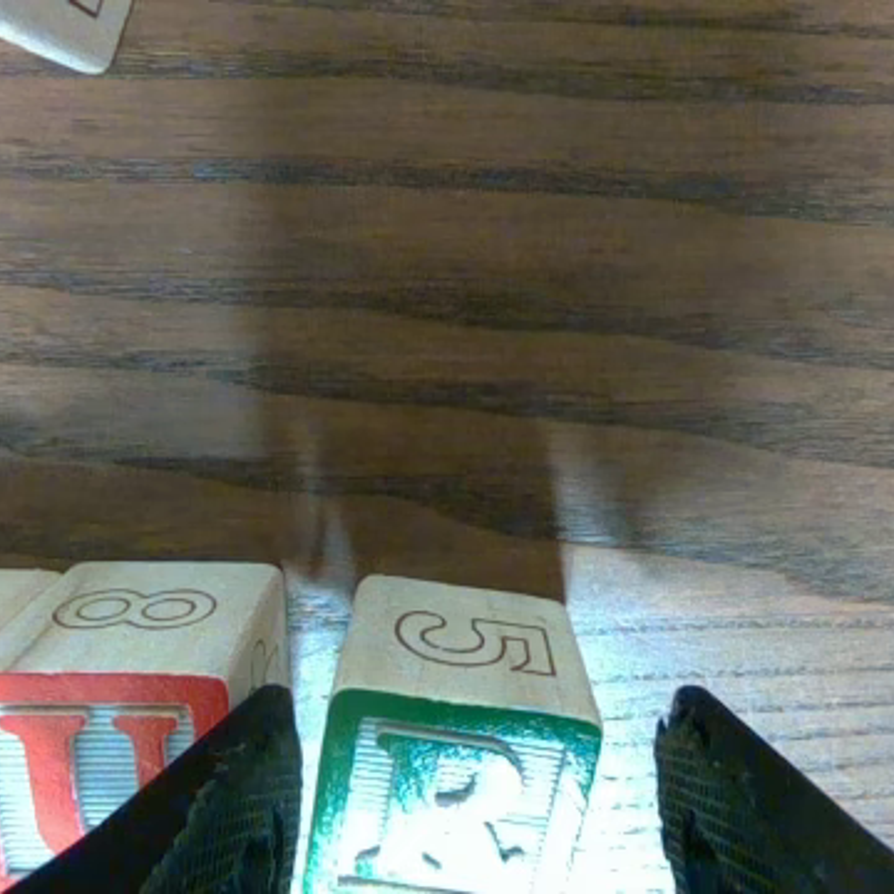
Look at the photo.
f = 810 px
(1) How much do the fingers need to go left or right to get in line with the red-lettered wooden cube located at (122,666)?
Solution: 3.7 centimetres left
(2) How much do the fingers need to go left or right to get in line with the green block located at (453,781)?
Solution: 0.1 centimetres left
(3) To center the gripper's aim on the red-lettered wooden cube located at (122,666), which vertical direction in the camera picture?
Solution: up
